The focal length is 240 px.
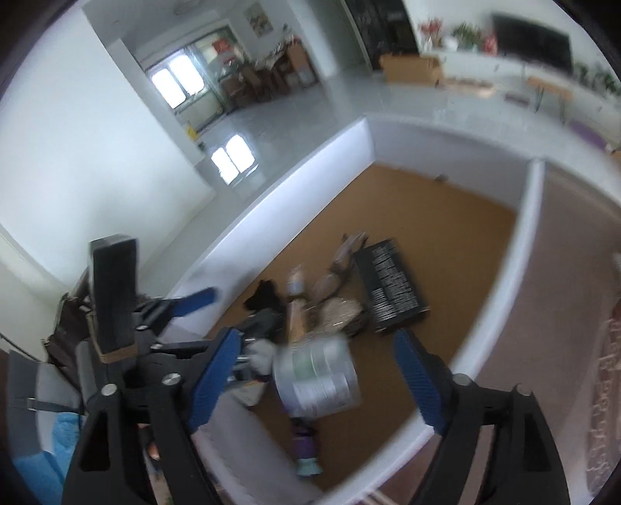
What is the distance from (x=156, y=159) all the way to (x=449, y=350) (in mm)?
1699

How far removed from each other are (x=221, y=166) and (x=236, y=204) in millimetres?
952

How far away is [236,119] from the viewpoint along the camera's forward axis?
3269 millimetres

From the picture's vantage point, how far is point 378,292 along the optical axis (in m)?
0.264

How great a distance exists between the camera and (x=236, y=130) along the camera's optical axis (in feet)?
9.366

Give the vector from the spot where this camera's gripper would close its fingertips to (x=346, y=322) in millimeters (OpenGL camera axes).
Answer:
(36, -30, -149)

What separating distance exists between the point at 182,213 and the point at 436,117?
2.078 m

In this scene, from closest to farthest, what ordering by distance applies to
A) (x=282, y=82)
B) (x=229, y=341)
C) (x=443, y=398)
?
(x=443, y=398) < (x=229, y=341) < (x=282, y=82)

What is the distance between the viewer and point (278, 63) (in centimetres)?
276.2

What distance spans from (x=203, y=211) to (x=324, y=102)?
1854 mm

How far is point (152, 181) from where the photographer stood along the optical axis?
4.097ft

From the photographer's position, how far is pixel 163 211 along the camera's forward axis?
143.7cm

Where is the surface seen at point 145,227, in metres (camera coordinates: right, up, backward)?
(-1.205, 0.285, -1.385)

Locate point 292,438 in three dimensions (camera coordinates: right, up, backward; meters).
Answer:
(-0.025, -0.200, -0.226)

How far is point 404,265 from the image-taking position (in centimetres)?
26.8

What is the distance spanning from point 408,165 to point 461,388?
0.418 metres

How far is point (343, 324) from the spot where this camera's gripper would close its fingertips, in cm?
15.5

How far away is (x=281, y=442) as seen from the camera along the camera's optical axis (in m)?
0.231

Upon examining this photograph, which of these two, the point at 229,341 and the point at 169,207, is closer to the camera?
the point at 229,341

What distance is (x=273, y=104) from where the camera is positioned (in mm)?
3078

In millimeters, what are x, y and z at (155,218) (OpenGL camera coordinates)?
(-1133, 348, -1409)

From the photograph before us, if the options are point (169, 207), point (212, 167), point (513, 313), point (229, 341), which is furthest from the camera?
point (212, 167)

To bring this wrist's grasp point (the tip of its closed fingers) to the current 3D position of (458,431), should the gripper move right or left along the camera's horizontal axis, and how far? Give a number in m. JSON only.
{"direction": "right", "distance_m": 0.039}

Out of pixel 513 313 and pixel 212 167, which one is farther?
pixel 212 167

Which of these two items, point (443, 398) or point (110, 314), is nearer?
point (443, 398)

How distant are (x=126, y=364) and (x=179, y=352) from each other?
43 millimetres

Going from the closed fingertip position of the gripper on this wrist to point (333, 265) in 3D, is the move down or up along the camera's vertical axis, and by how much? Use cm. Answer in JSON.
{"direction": "up", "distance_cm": 3.8}
